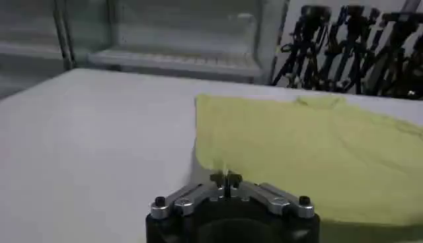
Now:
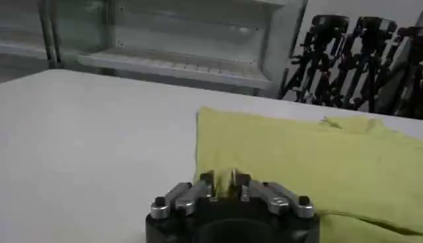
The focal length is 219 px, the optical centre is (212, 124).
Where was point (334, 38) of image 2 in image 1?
[319, 27]
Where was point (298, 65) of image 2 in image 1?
[289, 53]
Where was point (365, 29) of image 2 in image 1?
[349, 16]
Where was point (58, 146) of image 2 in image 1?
[99, 123]
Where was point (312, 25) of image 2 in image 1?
[300, 15]
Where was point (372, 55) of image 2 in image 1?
[356, 40]
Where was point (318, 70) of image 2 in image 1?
[306, 57]
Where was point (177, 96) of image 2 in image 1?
[179, 85]
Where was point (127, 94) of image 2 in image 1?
[140, 85]
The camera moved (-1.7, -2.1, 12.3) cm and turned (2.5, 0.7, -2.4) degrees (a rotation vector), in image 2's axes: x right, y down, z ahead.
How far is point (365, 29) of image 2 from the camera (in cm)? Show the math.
Same point in image 1: (349, 16)
Lens distortion: small
With the camera's turn undone = (349, 16) rotated by (-2.5, -0.7, 2.4) degrees = (347, 34)
Shift in x = 347 − 365 = -18 px
Pixels from centre = 347 − 212 = 135 px
Depth = (focal length × move right − pixels from centre × move ahead) ÷ shift = (219 × (-1.7) − 135 × 12.3) ÷ (-18) = (-372.3 − 1660.5) ÷ (-18) = -2032.8 ÷ (-18) = 112.9 cm
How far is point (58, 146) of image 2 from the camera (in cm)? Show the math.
Same point in image 1: (99, 123)
Lens distortion: small
With the camera's turn undone = (99, 123) rotated by (-2.5, -0.7, 2.4) degrees = (95, 128)
Shift in x = 95 − 58 = 37 px
Pixels from centre = 95 − 212 = -117 px
Depth = (focal length × move right − pixels from centre × move ahead) ÷ shift = (219 × (-1.7) − (-117) × 12.3) ÷ 37 = (-372.3 − (-1439.1)) ÷ 37 = 1066.8 ÷ 37 = 28.8 cm
